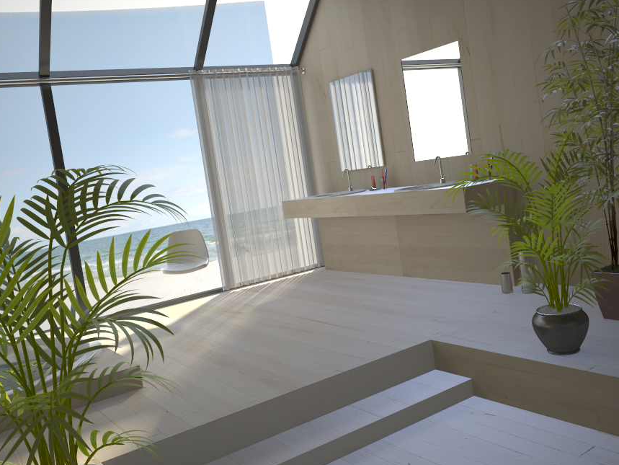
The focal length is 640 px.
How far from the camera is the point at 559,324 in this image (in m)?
2.93

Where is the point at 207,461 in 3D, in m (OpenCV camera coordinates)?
(-0.45, 1.00, 2.85)

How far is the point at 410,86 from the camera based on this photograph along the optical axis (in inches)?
208

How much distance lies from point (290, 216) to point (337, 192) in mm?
523

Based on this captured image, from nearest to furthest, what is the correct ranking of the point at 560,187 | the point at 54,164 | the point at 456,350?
1. the point at 560,187
2. the point at 456,350
3. the point at 54,164

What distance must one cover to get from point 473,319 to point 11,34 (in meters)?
14.1

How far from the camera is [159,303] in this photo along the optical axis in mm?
5861

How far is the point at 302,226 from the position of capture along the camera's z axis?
6530 millimetres

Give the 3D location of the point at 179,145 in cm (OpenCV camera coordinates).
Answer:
(-326, -217, 1600)

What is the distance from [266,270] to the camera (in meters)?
6.32

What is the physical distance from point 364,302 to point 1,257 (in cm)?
345

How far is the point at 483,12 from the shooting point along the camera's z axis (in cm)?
452

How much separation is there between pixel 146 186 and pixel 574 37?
3094mm

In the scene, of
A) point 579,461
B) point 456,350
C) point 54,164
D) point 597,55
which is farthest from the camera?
point 54,164

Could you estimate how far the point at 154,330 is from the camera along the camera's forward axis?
4911 mm

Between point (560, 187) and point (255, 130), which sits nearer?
point (560, 187)

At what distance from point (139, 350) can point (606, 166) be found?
3.11 metres

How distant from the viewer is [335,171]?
6.37 meters

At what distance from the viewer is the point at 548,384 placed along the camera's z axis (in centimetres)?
296

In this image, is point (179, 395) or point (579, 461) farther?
point (179, 395)

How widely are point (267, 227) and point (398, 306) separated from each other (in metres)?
2.17

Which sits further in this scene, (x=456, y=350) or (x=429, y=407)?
(x=456, y=350)

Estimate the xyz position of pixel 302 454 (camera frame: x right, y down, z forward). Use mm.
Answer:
(-30, 960, 2799)
